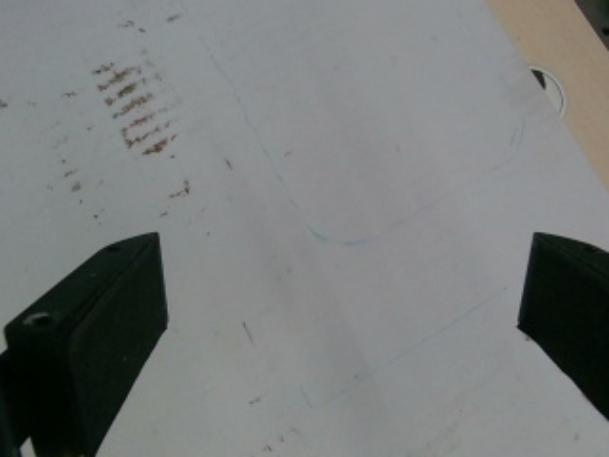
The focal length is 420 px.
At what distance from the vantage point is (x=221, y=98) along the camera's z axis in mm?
277

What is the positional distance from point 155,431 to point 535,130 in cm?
32.0

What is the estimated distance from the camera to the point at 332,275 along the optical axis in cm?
26.3

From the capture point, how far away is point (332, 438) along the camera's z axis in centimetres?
24.6

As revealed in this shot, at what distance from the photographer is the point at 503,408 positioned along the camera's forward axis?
0.26 meters

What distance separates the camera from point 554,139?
29.6 cm

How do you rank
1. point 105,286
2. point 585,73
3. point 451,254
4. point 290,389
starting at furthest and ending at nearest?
point 585,73 > point 451,254 > point 290,389 > point 105,286

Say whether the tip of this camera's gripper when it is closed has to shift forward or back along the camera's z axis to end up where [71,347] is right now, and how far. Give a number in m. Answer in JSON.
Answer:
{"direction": "back", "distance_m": 0.051}

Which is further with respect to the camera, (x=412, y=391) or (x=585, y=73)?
(x=585, y=73)

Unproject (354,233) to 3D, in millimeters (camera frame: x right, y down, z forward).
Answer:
(33, 3, 269)

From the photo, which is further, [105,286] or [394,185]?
[394,185]

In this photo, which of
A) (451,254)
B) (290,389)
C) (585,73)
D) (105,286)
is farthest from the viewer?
(585,73)

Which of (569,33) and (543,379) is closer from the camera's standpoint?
(543,379)

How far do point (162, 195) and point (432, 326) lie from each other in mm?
191

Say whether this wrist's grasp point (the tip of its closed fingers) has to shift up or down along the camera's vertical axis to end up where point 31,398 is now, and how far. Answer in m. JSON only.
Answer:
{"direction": "down", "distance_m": 0.020}

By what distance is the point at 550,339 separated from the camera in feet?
0.29

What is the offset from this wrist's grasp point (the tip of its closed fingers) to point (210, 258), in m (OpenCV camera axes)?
(-0.067, 0.012, 0.145)

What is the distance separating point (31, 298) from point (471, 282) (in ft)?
0.90

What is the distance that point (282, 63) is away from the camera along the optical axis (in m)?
0.29

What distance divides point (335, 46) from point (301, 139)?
0.07 m

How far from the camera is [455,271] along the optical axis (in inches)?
10.70

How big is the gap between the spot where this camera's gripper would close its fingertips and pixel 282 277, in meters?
0.15

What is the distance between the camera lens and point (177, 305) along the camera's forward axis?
0.25 meters

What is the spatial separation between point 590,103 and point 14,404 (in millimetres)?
402

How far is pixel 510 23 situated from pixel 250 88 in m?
0.22

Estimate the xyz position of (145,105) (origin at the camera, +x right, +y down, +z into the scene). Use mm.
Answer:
(-104, -81, 271)

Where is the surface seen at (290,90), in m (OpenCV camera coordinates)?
(-0.010, -0.094, 0.283)
